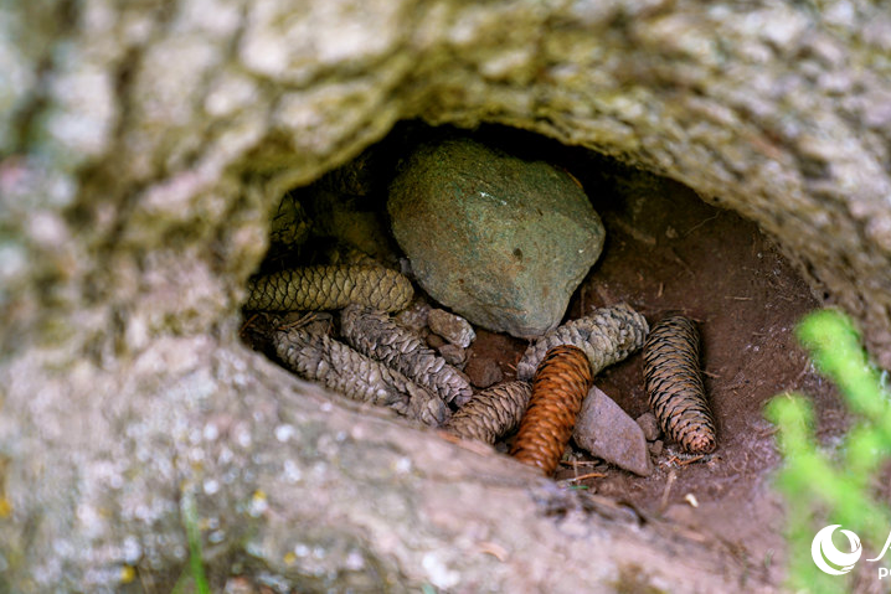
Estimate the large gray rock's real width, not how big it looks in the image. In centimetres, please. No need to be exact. roughly 13cm
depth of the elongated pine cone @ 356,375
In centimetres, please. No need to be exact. roughly 53cm
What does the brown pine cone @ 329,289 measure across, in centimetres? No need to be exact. roughly 3cm
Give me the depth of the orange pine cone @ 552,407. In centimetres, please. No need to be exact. roughly 51cm
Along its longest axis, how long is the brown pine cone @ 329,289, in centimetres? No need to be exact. roughly 10cm
